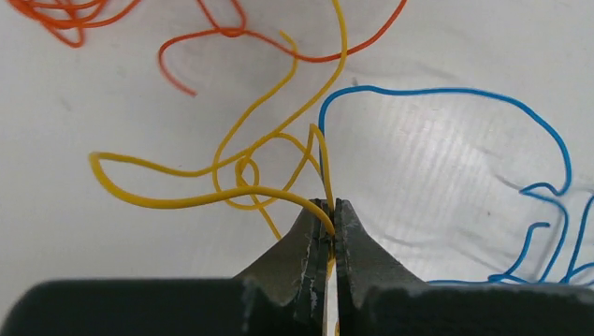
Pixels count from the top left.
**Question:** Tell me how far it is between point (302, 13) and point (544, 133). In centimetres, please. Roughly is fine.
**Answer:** Around 13 centimetres, point to point.

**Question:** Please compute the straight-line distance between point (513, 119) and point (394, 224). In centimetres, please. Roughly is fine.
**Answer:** Roughly 7 centimetres in a straight line.

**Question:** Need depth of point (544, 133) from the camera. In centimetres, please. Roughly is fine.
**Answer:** 18 centimetres, roughly.

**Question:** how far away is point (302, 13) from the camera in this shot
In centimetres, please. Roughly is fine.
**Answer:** Maybe 18 centimetres.

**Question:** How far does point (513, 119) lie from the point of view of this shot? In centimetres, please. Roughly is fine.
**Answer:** 18 centimetres.

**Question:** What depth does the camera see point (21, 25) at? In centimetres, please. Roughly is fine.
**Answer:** Looks like 19 centimetres.

